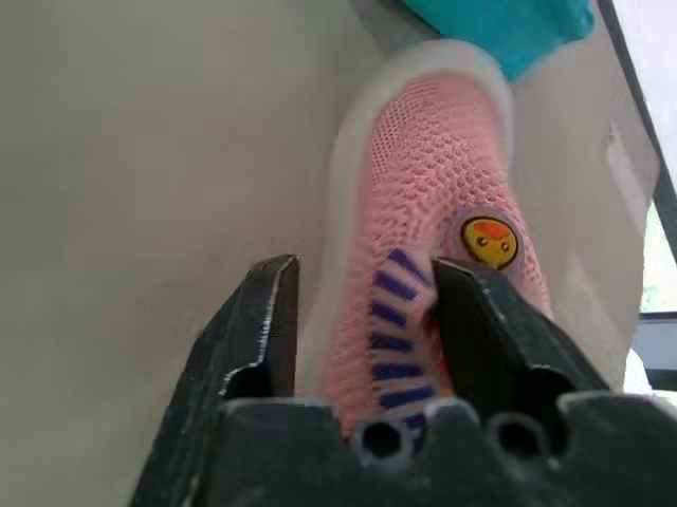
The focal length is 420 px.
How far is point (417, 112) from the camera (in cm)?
13.2
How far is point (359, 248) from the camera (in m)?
0.107
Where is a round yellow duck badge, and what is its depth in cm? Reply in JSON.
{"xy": [490, 240], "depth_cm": 11.4}
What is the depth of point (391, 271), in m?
0.098
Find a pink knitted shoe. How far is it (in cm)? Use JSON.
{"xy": [419, 190], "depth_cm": 11.6}
